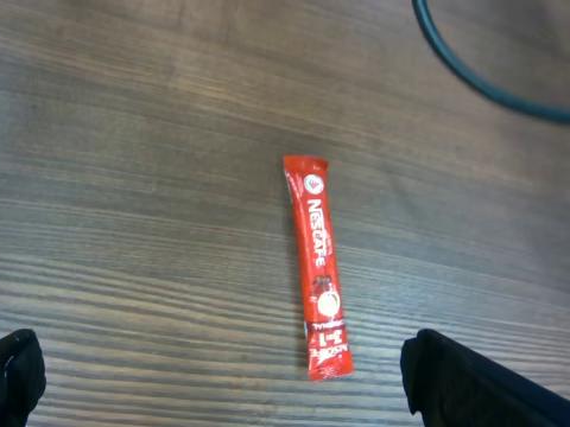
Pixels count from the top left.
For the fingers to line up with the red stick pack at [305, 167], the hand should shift 0.056 meters to the right.
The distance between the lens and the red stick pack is 0.279 meters.
